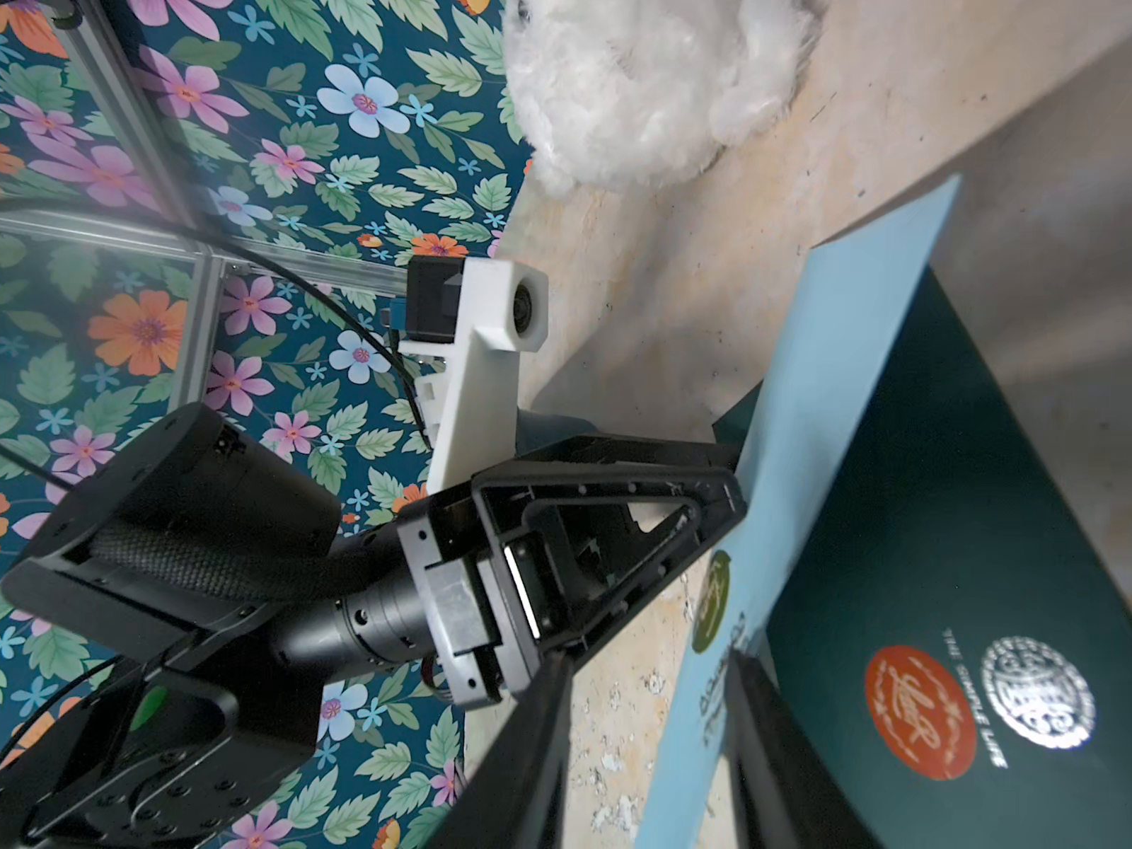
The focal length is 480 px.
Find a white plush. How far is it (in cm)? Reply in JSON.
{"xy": [643, 83], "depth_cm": 18.3}
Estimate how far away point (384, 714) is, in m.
0.714
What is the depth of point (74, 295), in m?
0.639
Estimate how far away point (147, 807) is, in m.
0.152
